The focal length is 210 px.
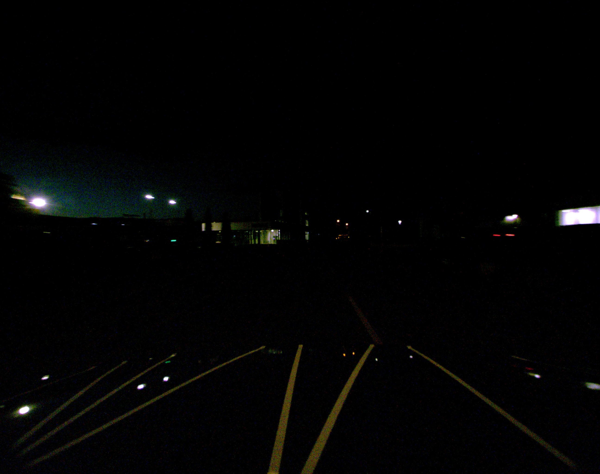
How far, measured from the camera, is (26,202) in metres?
16.2

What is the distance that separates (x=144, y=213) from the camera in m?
63.9

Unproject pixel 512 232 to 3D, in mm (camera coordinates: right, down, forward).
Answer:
(16899, -521, 16846)

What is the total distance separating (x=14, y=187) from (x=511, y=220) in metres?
56.2

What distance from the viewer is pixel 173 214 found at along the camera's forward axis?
3576cm

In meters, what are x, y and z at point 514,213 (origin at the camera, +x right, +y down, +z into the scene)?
(39.51, -4.75, 39.12)

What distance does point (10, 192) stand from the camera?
50.4 ft

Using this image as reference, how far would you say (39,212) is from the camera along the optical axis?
3768cm

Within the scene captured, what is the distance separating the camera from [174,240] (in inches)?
834

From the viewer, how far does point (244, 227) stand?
43070 millimetres

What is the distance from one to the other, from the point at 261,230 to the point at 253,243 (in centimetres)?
361

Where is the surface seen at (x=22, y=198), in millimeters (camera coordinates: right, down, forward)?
(-21062, -3105, 15910)

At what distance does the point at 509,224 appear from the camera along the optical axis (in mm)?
32144

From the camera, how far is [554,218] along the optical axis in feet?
75.5
